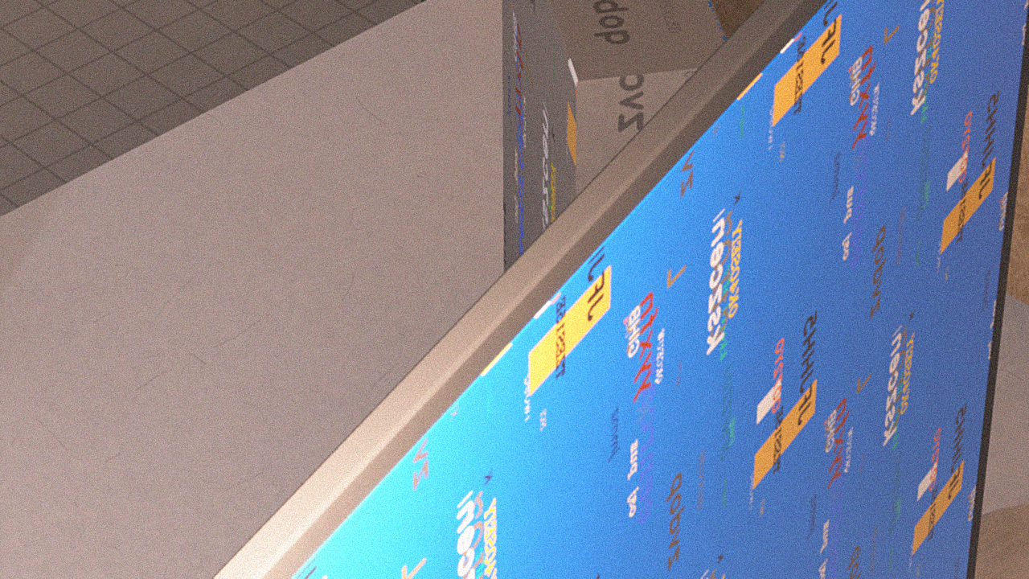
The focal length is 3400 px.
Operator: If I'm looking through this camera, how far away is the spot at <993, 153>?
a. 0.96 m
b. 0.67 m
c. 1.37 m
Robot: a
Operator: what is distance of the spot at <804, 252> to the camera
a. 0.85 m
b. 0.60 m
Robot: a
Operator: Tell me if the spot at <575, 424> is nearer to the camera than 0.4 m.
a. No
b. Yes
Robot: a
